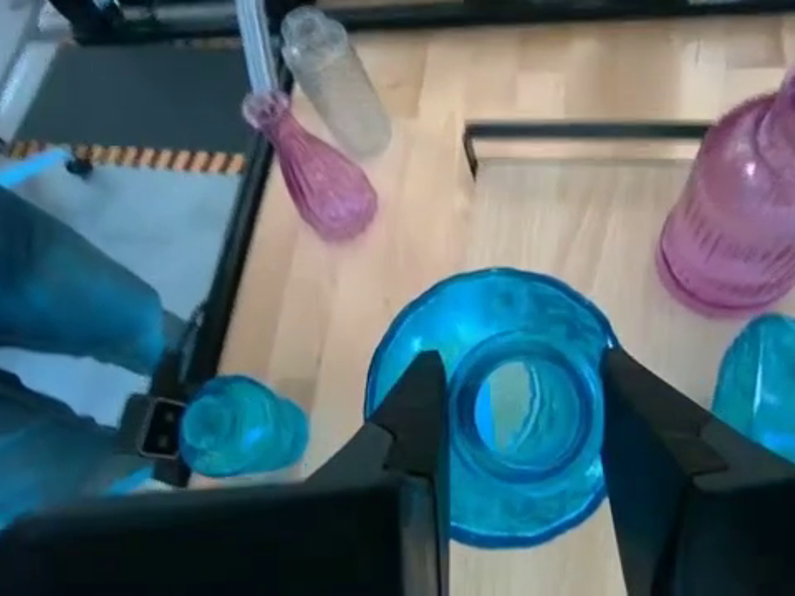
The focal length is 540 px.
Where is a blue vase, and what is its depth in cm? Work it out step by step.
Position in the image: (512, 413)
Edges: (478, 546), (497, 268)
Apparent size = √((497 - 478)² + (546 - 268)²) = 279 px
Physical size ≈ 5.7 cm
Depth = focal length × physical size / apparent size = 540 × 5.7 / 279 = 11.0 cm
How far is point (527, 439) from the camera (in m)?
0.106
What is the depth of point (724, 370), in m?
0.192
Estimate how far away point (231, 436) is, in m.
0.354
